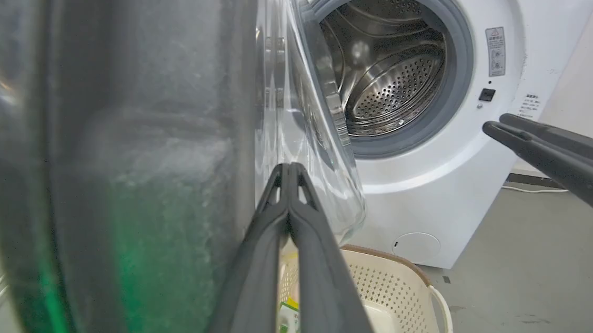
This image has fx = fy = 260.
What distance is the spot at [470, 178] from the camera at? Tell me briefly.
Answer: About 51.5 centimetres.
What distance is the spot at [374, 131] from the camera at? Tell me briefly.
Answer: About 56.9 centimetres.
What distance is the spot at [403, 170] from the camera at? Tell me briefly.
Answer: About 55.1 centimetres.
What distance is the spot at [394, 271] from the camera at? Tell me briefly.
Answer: About 54.5 centimetres.
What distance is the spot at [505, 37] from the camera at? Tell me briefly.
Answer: About 39.1 centimetres.
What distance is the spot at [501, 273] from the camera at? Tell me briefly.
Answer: About 69.5 centimetres.
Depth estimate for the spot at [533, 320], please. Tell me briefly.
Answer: It's roughly 58.7 centimetres from the lens.
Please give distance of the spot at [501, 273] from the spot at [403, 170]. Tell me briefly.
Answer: Approximately 46.3 centimetres.
